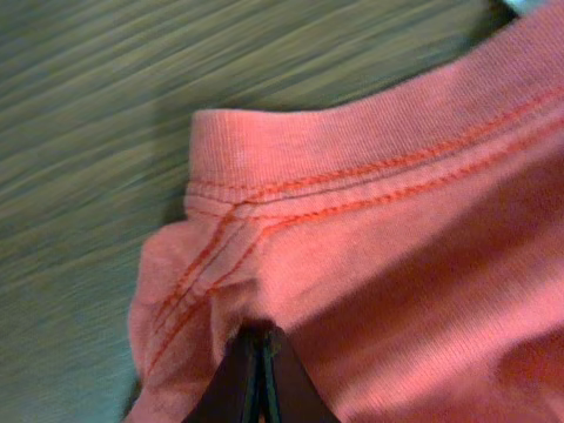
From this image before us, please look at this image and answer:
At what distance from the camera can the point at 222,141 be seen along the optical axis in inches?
3.69

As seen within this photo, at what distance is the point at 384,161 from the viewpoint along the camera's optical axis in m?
0.093

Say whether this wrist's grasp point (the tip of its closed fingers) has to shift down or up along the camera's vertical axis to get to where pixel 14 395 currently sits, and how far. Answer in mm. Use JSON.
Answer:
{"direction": "down", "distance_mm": 21}

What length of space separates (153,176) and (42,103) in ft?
0.117

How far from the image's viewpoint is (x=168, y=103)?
3.76 inches

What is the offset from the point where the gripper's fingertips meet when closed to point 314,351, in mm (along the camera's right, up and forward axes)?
(14, -3, 6)

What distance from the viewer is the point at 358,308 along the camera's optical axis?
100 millimetres

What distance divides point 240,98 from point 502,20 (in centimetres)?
6.3

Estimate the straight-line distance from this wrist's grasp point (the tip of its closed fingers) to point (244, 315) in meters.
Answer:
0.009

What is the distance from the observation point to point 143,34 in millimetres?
94

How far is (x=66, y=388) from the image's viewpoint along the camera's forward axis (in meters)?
0.108

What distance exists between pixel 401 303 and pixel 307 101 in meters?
0.056

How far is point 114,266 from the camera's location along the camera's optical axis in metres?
0.102

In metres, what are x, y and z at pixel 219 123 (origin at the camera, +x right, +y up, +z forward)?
(-0.016, 0.021, 0.093)

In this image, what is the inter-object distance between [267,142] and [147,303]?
0.054 metres

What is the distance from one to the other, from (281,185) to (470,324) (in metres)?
0.057

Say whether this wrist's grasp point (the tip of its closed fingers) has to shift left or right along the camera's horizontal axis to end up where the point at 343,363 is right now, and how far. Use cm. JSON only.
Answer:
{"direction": "right", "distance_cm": 2.1}

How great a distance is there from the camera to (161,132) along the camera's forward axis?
0.317 ft

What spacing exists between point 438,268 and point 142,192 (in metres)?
0.078

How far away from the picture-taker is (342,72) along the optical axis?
0.092 meters

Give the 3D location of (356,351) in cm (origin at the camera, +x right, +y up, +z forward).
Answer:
(1.9, -3.6, 10.0)

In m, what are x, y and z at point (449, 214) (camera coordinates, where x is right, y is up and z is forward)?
(0.041, -0.001, 0.095)
